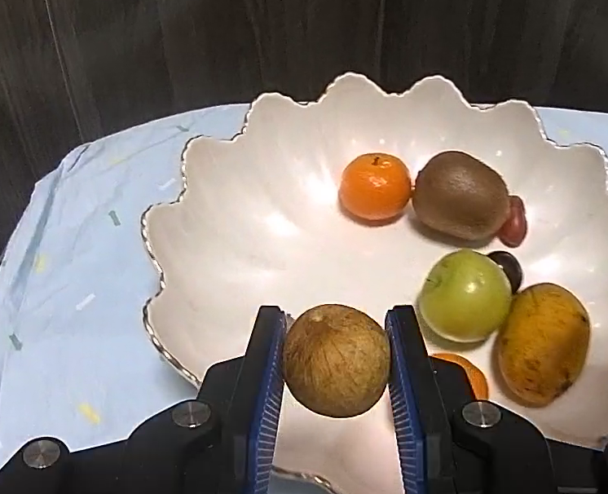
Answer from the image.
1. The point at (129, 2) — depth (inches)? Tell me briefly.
Somewhere near 16.2 inches.
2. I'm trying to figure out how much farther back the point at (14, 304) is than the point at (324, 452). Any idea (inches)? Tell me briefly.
2.7 inches, approximately.
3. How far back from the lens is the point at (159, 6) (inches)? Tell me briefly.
Approximately 17.1 inches.
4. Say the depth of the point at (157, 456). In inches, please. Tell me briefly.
The camera is 2.7 inches from the point at (157, 456).
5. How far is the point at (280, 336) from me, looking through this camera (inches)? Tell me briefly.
4.4 inches or so.
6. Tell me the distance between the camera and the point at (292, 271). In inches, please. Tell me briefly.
Roughly 11.9 inches from the viewpoint.
